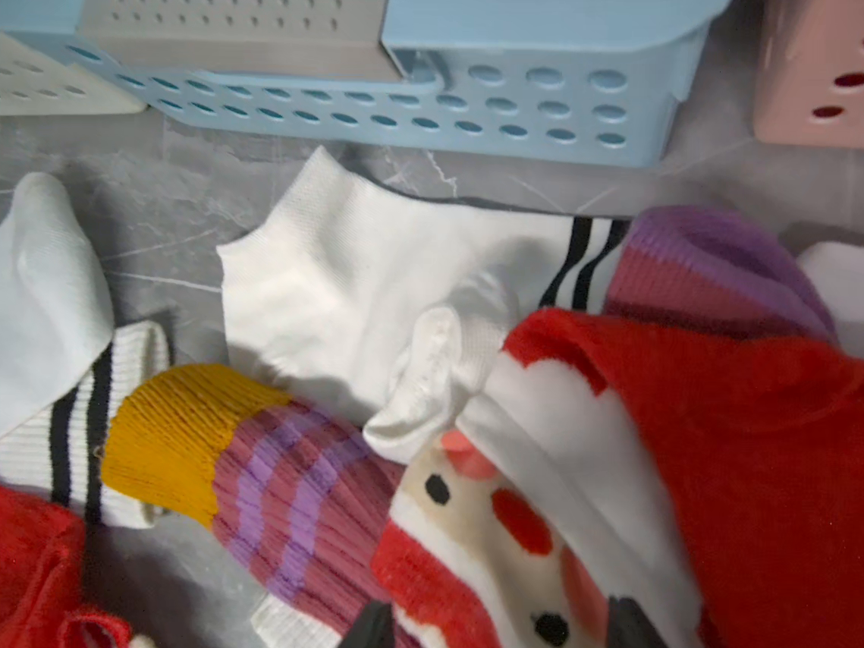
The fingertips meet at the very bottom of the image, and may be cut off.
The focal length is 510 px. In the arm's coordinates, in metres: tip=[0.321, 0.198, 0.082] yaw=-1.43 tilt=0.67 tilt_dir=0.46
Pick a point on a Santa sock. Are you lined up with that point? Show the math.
Santa sock: pixel (797, 485)
Going straight down, the gripper lands at: (507, 597)
Offset right in the image ~ 0.060 m
Offset up in the image ~ 0.024 m
Image right, in the arm's axes = (cos(yaw), sin(yaw)) = (cos(-1.43), sin(-1.43)) = (0.140, -0.990)
Image up, in the arm's axes = (-sin(yaw), cos(yaw)) = (0.990, 0.140)
Move = offset right * image right + offset up * image up = 0.060 * (0.140, -0.990) + 0.024 * (0.990, 0.140) = (0.032, -0.056) m
Target = tip + move = (0.321, 0.198) + (0.032, -0.056) = (0.353, 0.142) m
Distance to move = sqrt(0.032**2 + (-0.056)**2) = 0.064 m
Lined up (within 0.02 m)? 0.064 >= 0.02, so no
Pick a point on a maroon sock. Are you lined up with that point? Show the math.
Maroon sock: pixel (301, 493)
Going straight down, the gripper lands at: (507, 597)
Offset right in the image ~ -0.066 m
Offset up in the image ~ 0.016 m
Image right, in the arm's axes = (cos(yaw), sin(yaw)) = (cos(-1.43), sin(-1.43)) = (0.140, -0.990)
Image up, in the arm's axes = (-sin(yaw), cos(yaw)) = (0.990, 0.140)
Move = offset right * image right + offset up * image up = -0.066 * (0.140, -0.990) + 0.016 * (0.990, 0.140) = (0.007, 0.068) m
Target = tip + move = (0.321, 0.198) + (0.007, 0.068) = (0.328, 0.266) m
Distance to move = sqrt(0.007**2 + 0.068**2) = 0.068 m
Lined up (within 0.02 m)? 0.068 >= 0.02, so no
